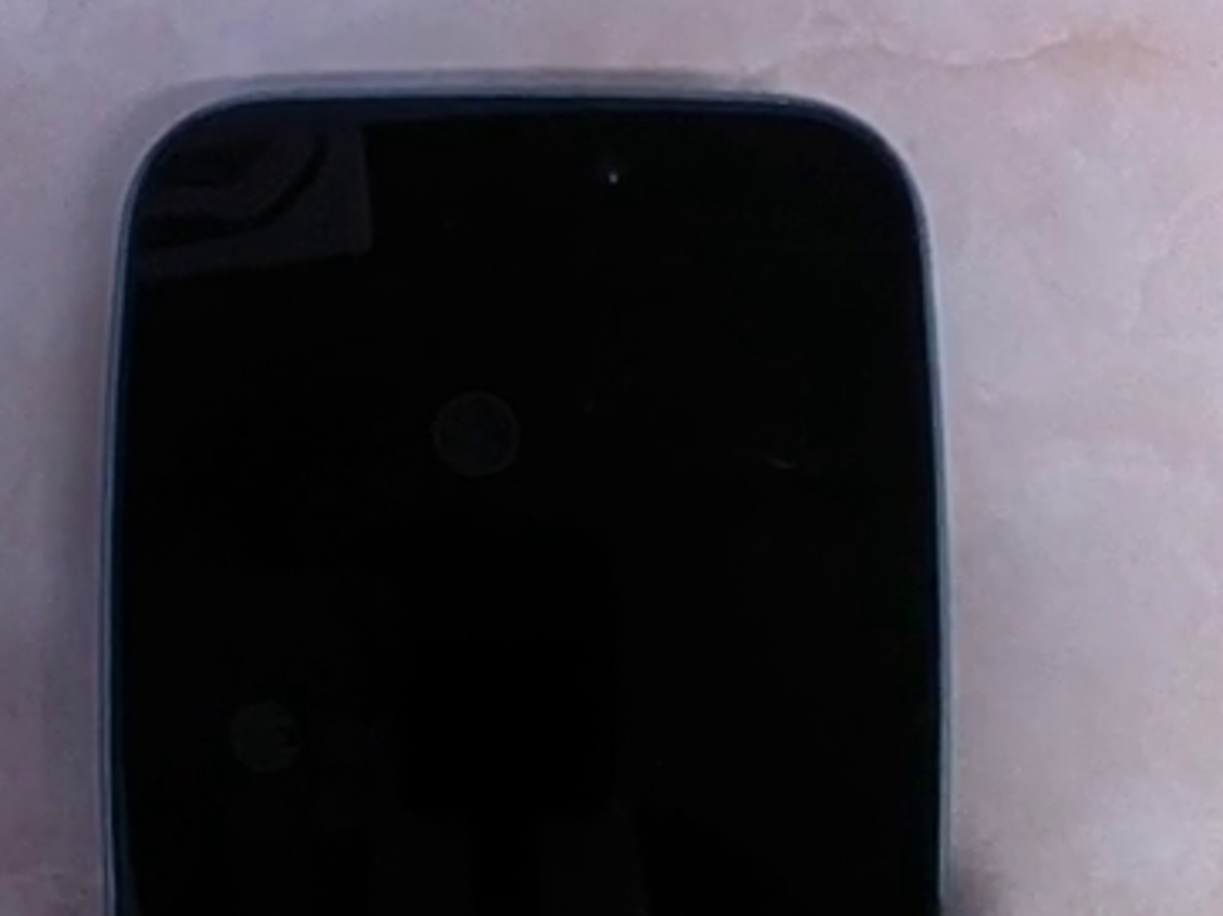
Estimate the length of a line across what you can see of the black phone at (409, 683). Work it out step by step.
True span ≈ 7.0 cm
Edges: (109, 683), (941, 683)
Apparent span = 941 − 109 = 832 px
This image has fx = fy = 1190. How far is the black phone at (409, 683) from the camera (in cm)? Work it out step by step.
Depth = focal length × true span ÷ apparent span = 1190 × 7.0 ÷ 832 = 10.0 cm
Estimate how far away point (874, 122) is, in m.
0.113
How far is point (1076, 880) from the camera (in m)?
0.103
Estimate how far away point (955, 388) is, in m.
0.109
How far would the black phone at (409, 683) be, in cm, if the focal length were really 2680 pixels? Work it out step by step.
Depth = focal length × true span ÷ apparent span = 2680 × 7.0 ÷ 832 = 22.5 cm
